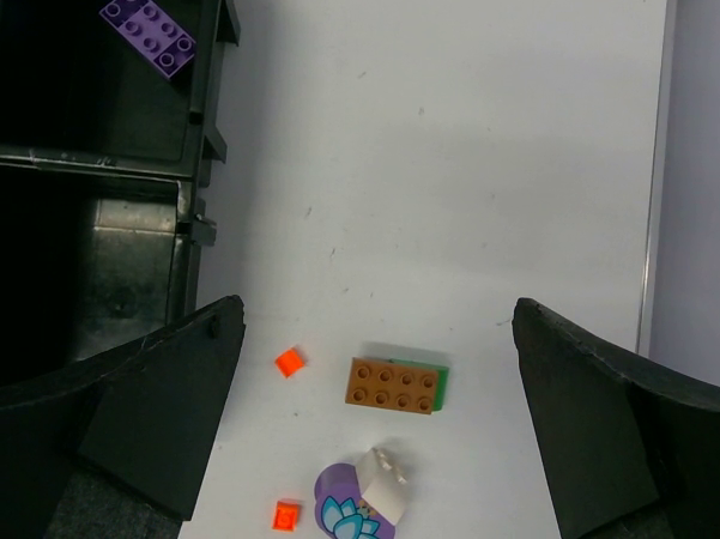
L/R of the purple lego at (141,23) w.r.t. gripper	left
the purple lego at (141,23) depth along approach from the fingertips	0.24 m
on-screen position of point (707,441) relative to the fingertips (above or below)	below
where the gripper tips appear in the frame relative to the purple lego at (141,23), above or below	below
